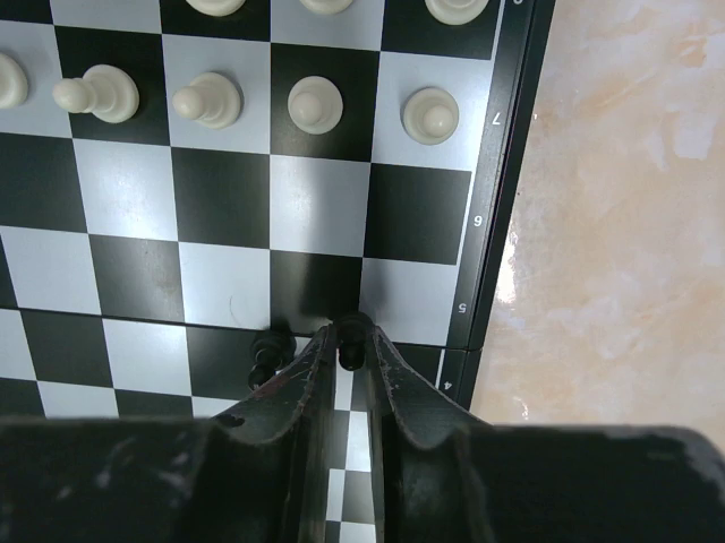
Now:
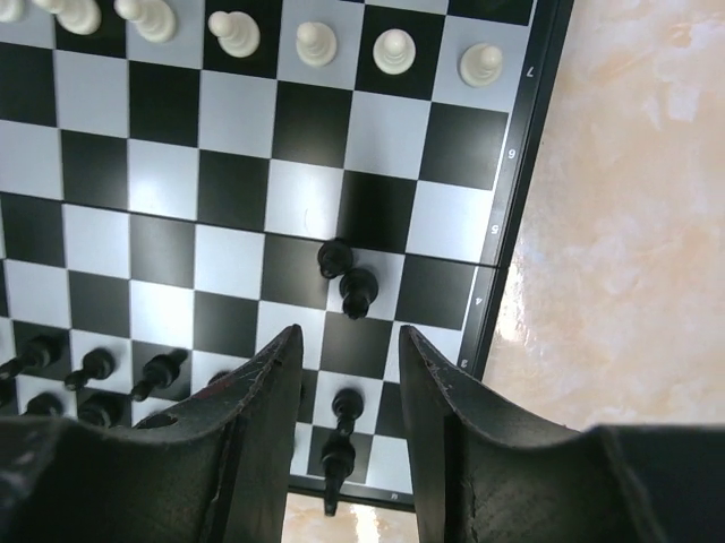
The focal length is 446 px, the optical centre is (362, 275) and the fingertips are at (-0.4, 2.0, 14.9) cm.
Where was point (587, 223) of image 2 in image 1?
[576, 283]
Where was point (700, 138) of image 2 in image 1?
[715, 178]
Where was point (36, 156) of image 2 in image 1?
out of view
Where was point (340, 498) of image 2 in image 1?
out of view
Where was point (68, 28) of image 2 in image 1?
out of view
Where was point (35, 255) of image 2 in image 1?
out of view
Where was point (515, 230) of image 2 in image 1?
[488, 305]
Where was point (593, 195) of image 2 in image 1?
[582, 251]
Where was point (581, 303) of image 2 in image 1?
[571, 369]
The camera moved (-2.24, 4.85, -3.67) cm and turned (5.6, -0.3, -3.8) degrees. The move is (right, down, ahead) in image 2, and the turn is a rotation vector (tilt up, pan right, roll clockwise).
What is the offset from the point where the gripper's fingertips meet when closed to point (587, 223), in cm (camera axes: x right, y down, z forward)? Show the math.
Match in image 1: (576, 283)
Lens distortion: small
With the camera's turn undone = (576, 283) rotated by (-5.6, 0.3, 3.8) degrees = (578, 341)
Shift in y = 341 - 223 = 118 px
Pixels from centre = 341 - 275 = 66 px
Depth = (focal length · move down - pixels from centre · move ahead) / shift = (446 · 4.85 - 66 · (-3.67)) / 118 = (2163.1 - (-242.22)) / 118 = 2405.32 / 118 = 20.4 cm
Right of the camera ≈ 10.5 cm
Down from the camera ≈ -2.4 cm
From the fingertips = (right, down, depth) - fingertips = (10.5, -2.4, 20.4) - (-0.4, 2.0, 14.9) = (10.9, -4.4, 5.5) cm
Would closing now pinch that exact spot? no
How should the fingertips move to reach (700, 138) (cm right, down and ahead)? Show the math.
Match in image 1: (715, 178)
Lens distortion: small
With the camera's turn undone = (715, 178) rotated by (-5.6, 0.3, 3.8) degrees = (718, 246)
Shift in y = 246 - 138 = 108 px
Pixels from centre = 246 - 275 = -29 px
Depth = (focal length · move down - pixels from centre · move ahead) / shift = (446 · 4.85 - (-29) · (-3.67)) / 108 = (2163.1 - 106.43) / 108 = 2056.67 / 108 = 19.0 cm
Right of the camera ≈ 14.7 cm
Down from the camera ≈ -5.9 cm
From the fingertips = (right, down, depth) - fingertips = (14.7, -5.9, 19.0) - (-0.4, 2.0, 14.9) = (15.1, -7.9, 4.1) cm
Would closing now pinch that exact spot? no
